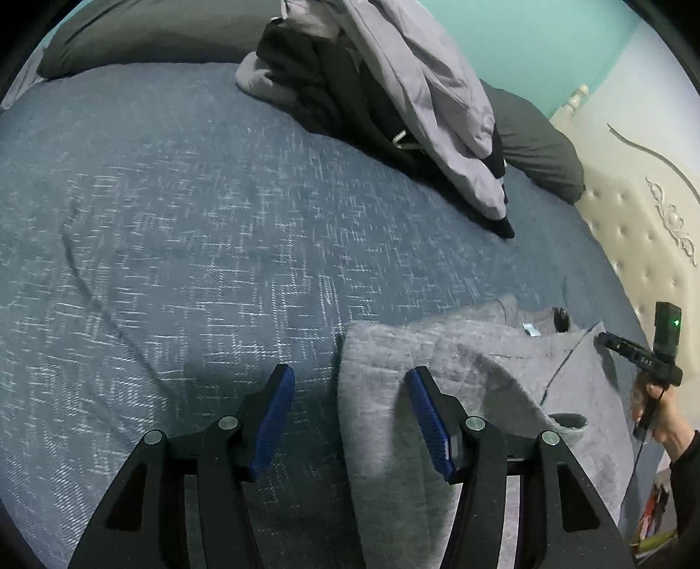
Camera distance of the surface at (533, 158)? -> About 616 millimetres.
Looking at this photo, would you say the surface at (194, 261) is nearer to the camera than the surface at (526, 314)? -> Yep.
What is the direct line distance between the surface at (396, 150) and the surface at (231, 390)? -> About 292 millimetres.
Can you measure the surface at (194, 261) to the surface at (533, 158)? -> About 915 millimetres.
